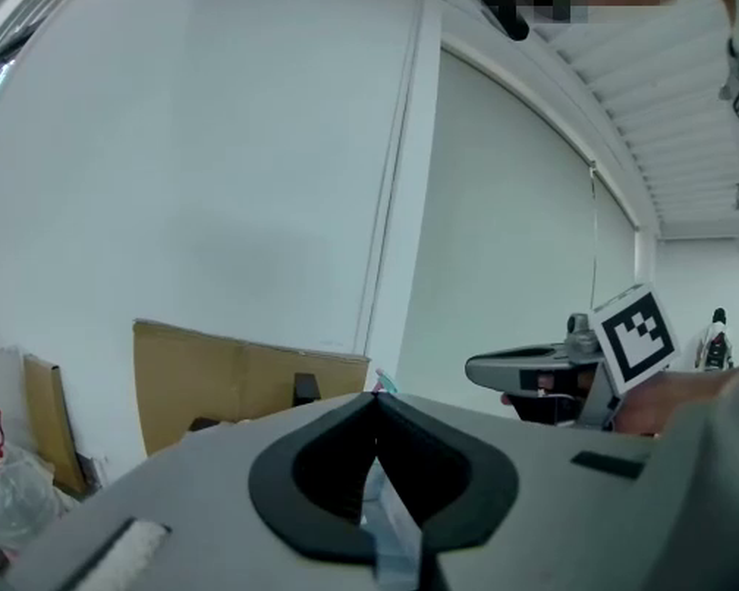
Pixel [458, 289] and pixel [235, 213]: which one is nearer to the camera?
pixel [235, 213]
Pixel [367, 226] and pixel [452, 276]: which one is nearer to the camera?
pixel [367, 226]
Pixel [175, 241] and pixel [531, 200]: which one is nearer to the camera?
pixel [175, 241]
What depth would a depth sensor at the camera report for pixel [546, 216]?
41 inches
